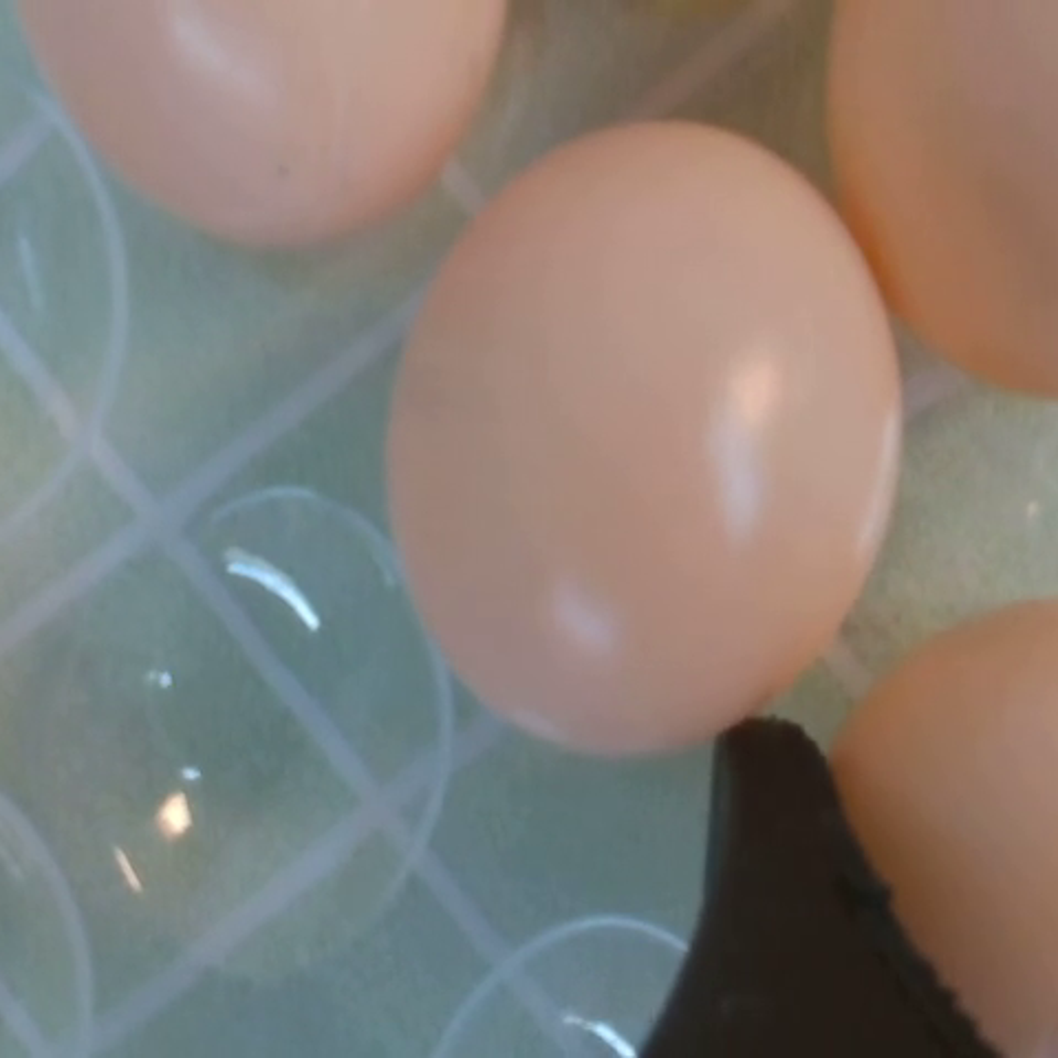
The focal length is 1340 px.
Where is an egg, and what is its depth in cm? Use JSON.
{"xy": [640, 430], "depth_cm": 10.5}
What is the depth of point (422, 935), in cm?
14.7
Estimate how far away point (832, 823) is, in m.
0.09
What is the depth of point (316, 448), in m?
0.15
